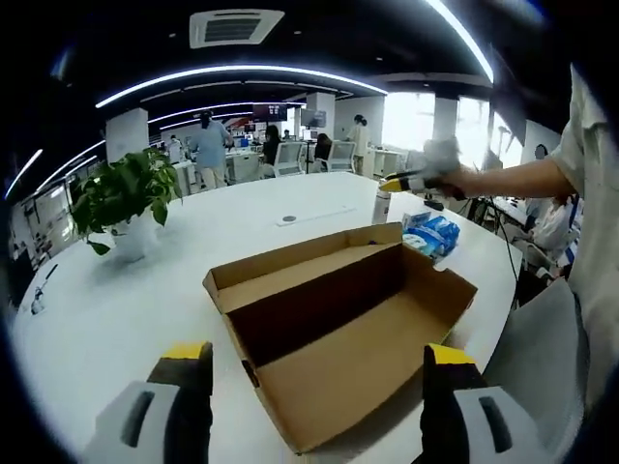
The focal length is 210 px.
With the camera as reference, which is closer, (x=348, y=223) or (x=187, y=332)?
(x=187, y=332)

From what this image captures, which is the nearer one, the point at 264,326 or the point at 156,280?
the point at 264,326

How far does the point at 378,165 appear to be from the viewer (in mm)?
4456

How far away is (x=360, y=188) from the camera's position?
939mm

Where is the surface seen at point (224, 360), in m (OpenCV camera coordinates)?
(-0.127, 0.145, 0.225)

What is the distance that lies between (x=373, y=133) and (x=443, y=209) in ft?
16.869

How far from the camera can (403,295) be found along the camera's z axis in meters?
0.340

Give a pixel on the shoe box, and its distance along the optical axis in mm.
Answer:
[338,328], 281 mm

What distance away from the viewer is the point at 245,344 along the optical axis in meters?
0.214

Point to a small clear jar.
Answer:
(382, 204)

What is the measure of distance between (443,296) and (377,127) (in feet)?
18.922

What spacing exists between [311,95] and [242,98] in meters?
2.134

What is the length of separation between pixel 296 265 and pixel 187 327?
0.229 m

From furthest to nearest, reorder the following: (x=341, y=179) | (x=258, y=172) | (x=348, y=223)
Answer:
1. (x=258, y=172)
2. (x=341, y=179)
3. (x=348, y=223)

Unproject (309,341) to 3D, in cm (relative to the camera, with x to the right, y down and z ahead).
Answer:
(-1.4, 12.3, 26.0)

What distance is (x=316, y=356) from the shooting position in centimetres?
24.1

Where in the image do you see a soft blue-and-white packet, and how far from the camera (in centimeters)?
(430, 234), 46.1 centimeters

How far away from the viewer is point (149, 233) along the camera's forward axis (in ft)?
1.367

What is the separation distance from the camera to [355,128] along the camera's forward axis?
3.022 m

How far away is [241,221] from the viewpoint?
22.99 inches
